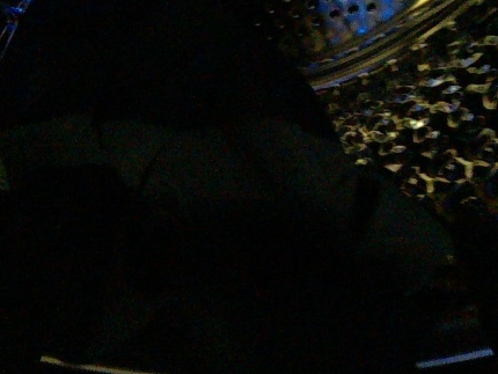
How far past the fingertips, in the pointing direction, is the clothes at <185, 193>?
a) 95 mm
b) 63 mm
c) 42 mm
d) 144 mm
a
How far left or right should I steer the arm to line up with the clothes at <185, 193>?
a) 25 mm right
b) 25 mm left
b
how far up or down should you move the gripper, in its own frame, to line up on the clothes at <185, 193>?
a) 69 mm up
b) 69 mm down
b
